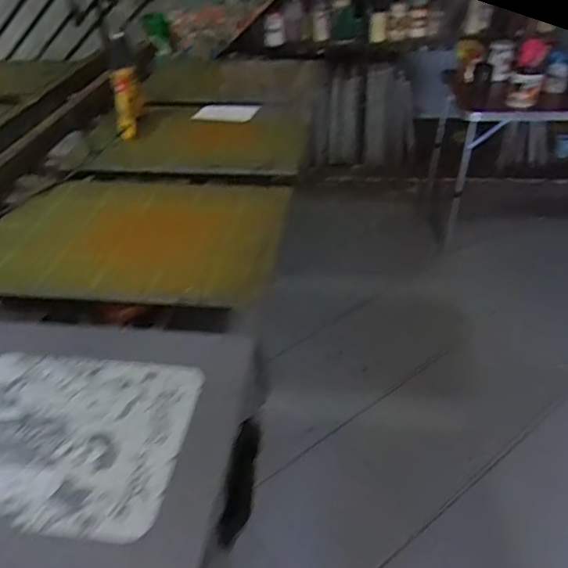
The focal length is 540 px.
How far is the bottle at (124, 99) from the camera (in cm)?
134.7
